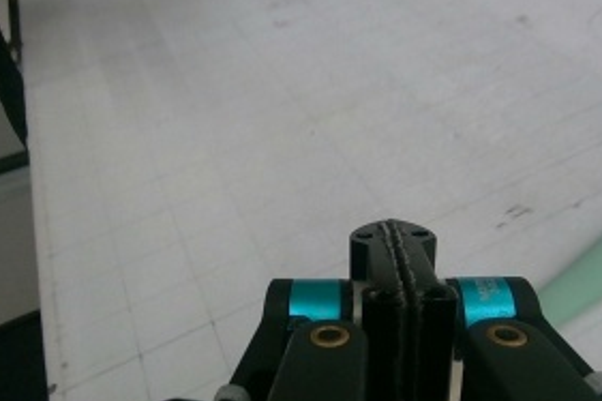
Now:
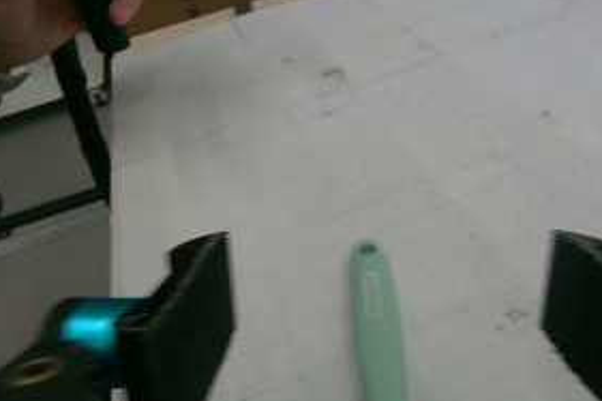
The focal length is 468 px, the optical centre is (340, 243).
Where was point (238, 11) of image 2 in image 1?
out of view
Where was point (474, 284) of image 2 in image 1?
[468, 183]
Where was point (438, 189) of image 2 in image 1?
[415, 93]
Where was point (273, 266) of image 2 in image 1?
[235, 178]
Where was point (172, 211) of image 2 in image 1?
[106, 127]
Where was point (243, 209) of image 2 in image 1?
[193, 121]
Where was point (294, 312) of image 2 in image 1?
[265, 223]
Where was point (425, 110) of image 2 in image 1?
[392, 18]
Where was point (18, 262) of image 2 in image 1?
out of view
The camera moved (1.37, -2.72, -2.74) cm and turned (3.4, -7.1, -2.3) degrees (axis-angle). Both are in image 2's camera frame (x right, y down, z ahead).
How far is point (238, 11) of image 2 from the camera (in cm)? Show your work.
In image 1: out of view, so can't triangulate
Depth ~ 49.2 cm
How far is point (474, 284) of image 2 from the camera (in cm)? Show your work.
In image 1: (468, 183)
Lens distortion: small
Corrected for the turn = (468, 183) rotated by (-3.4, 7.1, 2.3) degrees = (534, 216)
Shift in y = 216 - 284 = -68 px
Pixels from centre = 216 - 243 = -27 px
Depth = (focal length * move down - pixels from centre * move ahead) / shift = (468 * (-2.72) - (-27) * (-2.74)) / (-68) = (-1272.96 - 73.98) / (-68) = -1346.94 / (-68) = 19.8 cm
